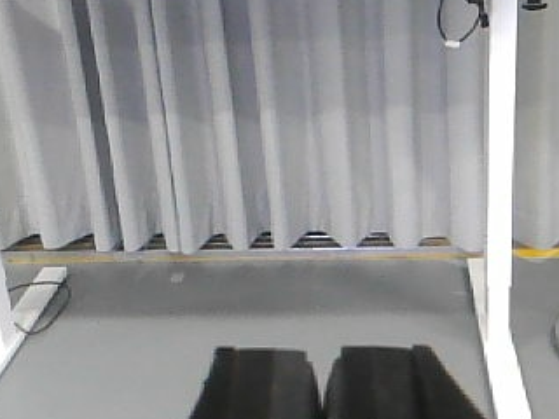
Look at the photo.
Operator: How far does the spot at (84, 243) lie from the point of view of this shot, in feet? Just the number.
Robot: 7.6
Operator: Give the depth of the spot at (317, 185) relative to the camera. Answer in feet. Just the number.
Robot: 7.1
Operator: Distance of the spot at (362, 213) relative to the spot at (234, 222), in feet? Just the number.
Robot: 1.1
Operator: Depth estimate for the spot at (362, 213), please. Answer in feet. Just the number.
Robot: 7.1
